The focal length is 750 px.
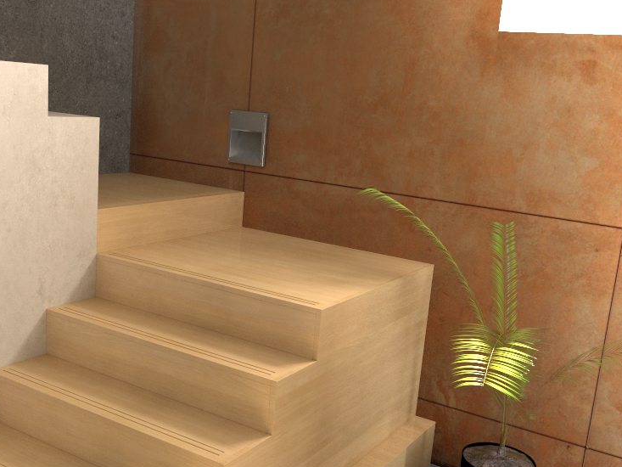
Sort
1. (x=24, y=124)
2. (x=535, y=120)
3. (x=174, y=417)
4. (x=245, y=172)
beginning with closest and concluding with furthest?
(x=174, y=417)
(x=24, y=124)
(x=535, y=120)
(x=245, y=172)

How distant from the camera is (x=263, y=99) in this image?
3.71 m

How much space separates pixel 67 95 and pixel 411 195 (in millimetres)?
1791

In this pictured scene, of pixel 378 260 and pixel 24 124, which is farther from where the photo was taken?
pixel 378 260

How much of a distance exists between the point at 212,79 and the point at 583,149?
185cm

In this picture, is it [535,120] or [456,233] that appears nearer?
[535,120]

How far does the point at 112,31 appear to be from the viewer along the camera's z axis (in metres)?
3.95

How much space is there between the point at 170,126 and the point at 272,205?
2.50 feet

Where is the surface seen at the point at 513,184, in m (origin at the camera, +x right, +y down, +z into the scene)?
(0.83, -0.20, 3.13)

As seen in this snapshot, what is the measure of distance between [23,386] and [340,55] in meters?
1.97

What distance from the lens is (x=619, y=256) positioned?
295cm

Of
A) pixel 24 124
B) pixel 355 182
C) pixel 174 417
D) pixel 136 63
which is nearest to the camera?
pixel 174 417

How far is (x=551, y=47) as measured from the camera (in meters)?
2.99

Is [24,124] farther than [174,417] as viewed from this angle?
Yes

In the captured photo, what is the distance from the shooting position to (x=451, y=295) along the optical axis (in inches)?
131

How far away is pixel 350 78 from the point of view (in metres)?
3.45

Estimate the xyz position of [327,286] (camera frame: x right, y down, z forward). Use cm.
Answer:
(6, 20, 280)

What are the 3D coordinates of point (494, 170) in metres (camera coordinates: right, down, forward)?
(0.76, -0.26, 3.16)

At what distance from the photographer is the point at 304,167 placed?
143 inches

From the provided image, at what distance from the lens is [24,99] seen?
2.60 meters

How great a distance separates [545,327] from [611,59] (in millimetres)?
1081

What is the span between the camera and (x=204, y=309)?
2.75 metres

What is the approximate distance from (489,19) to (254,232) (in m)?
1.47
